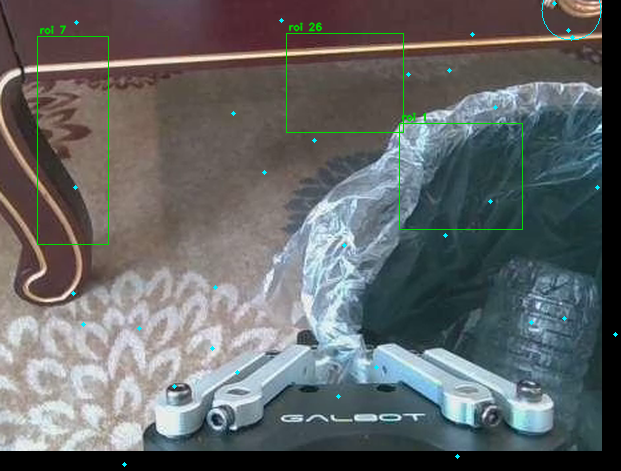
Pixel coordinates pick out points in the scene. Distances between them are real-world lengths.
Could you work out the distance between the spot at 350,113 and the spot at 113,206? about 0.479 metres
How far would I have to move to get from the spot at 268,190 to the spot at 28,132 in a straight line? about 0.389 metres
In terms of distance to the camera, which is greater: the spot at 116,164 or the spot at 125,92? the spot at 125,92
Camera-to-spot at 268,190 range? about 0.839 metres
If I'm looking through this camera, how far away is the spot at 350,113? about 1.019 metres
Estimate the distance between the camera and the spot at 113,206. about 0.796 metres
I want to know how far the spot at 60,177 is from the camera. about 0.572 metres
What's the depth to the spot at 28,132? about 0.517 metres
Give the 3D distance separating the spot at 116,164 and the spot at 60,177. about 0.307 metres
